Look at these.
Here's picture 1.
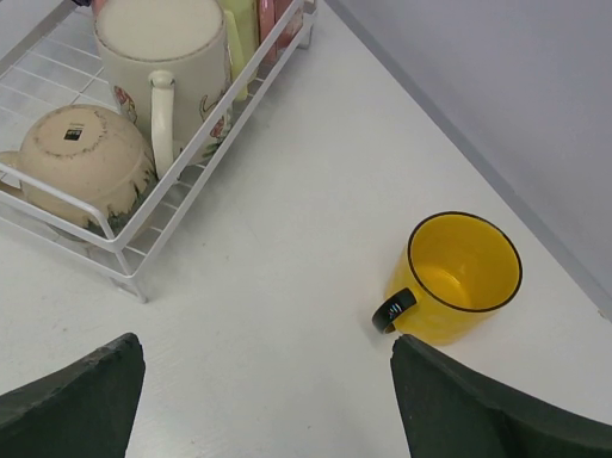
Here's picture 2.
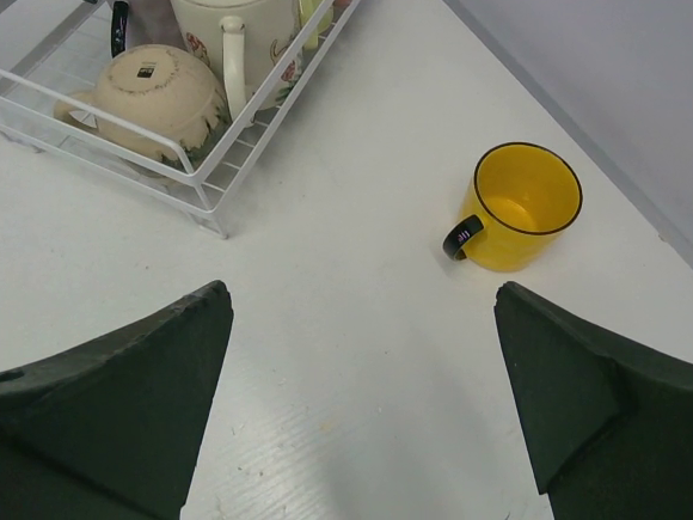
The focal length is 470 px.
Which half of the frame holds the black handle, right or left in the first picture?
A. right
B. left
A.

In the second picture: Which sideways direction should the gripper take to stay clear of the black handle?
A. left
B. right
A.

